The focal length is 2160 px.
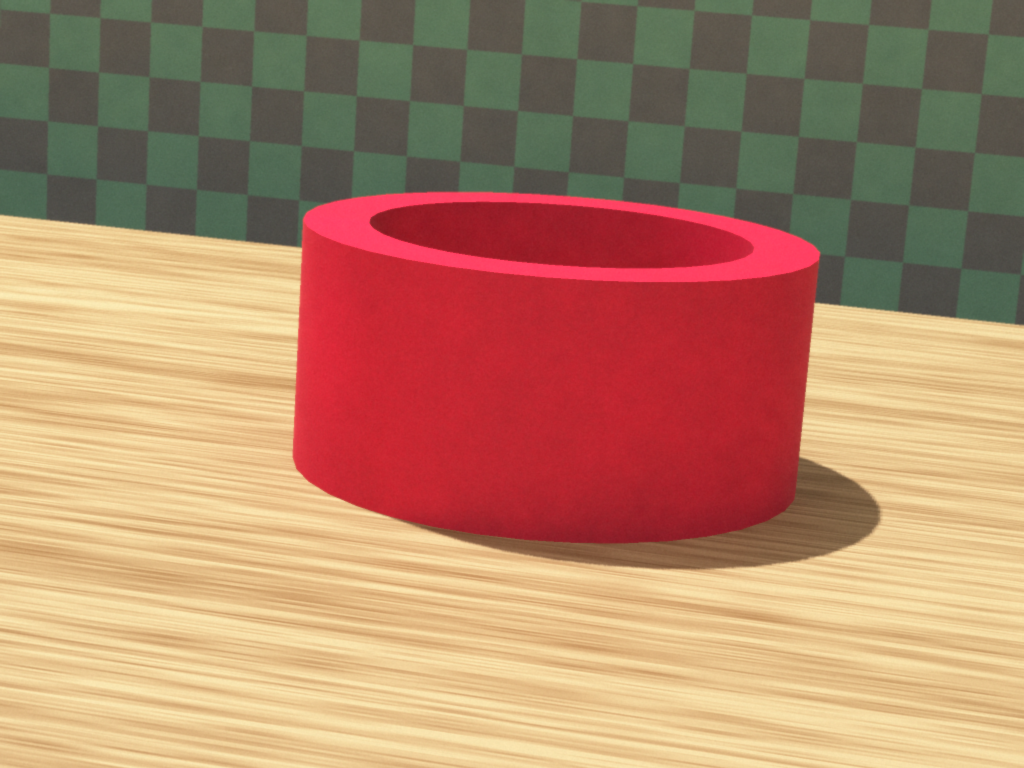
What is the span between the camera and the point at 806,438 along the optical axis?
0.475 meters

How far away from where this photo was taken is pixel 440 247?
45.6cm

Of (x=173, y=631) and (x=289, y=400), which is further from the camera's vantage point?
(x=289, y=400)

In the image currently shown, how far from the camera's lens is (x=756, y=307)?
392 mm

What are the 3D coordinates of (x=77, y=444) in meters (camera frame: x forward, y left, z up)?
(0.430, 0.086, -0.012)

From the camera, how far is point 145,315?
55.4 cm

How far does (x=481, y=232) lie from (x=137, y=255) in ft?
0.668

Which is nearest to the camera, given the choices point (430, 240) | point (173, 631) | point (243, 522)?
point (173, 631)

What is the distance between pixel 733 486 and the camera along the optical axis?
1.309ft

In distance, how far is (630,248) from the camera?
46.2cm

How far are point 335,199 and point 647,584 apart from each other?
1.429ft

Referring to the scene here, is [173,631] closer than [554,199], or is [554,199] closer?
[173,631]

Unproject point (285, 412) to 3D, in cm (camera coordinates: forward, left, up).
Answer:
(46.6, 4.9, -0.6)

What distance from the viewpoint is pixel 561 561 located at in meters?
0.377

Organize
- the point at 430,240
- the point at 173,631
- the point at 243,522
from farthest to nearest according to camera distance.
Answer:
the point at 430,240, the point at 243,522, the point at 173,631

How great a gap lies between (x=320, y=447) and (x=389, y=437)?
0.021 metres

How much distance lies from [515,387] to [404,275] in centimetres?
2.8

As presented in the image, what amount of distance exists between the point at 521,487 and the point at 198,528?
0.058m

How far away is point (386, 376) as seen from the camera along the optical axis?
39.2 centimetres

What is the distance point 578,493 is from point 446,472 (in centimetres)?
2.4

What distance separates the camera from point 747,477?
15.79 inches

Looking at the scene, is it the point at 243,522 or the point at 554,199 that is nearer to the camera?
the point at 243,522

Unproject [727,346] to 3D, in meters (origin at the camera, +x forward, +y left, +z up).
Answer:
(0.389, -0.039, 0.007)
